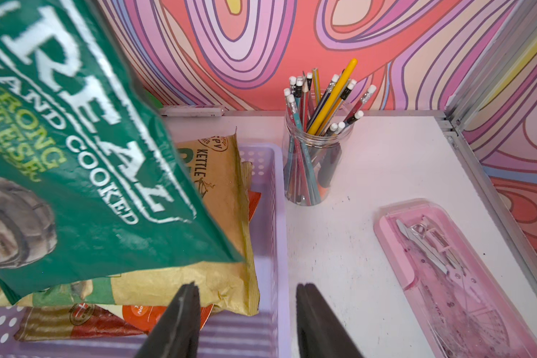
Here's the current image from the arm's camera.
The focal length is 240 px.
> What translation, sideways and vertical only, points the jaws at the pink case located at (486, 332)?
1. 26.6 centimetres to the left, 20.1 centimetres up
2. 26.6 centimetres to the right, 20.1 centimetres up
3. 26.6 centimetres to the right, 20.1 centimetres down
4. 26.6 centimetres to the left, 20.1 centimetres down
3
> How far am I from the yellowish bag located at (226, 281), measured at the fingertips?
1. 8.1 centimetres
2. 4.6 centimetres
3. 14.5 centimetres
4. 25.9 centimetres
3
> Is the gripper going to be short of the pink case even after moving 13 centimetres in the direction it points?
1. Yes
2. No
2
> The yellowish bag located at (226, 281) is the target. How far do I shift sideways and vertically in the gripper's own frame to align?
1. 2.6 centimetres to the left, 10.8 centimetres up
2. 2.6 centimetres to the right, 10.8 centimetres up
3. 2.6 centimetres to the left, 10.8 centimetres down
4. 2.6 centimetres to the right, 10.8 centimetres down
3
